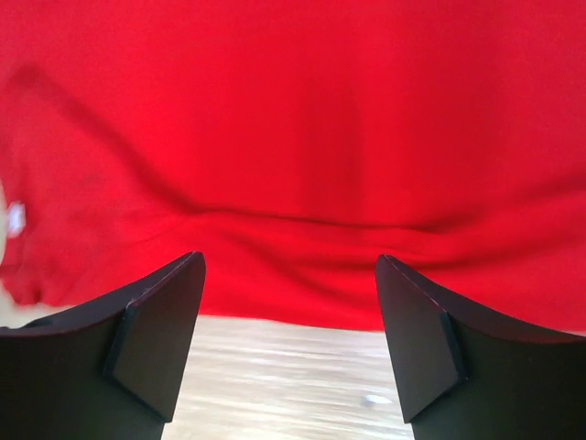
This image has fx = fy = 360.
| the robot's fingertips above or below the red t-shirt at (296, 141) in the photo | Below. |
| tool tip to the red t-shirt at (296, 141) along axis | 15.7cm. |
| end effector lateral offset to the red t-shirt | Right 0.4cm. |
